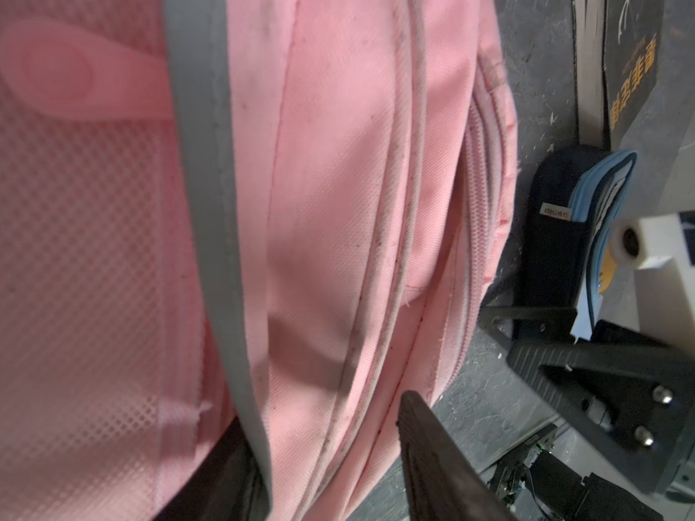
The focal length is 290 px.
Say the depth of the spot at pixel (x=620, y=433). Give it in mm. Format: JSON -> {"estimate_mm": 162}
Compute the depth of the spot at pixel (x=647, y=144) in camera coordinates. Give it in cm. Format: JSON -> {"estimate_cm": 43.2}
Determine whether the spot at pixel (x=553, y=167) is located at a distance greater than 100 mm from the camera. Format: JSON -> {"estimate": true}
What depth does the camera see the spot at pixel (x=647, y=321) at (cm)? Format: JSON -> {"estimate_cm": 20.6}
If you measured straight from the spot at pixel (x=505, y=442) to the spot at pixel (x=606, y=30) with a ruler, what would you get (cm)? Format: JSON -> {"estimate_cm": 45.6}
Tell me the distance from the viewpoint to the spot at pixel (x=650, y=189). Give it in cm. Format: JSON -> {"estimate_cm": 51.1}
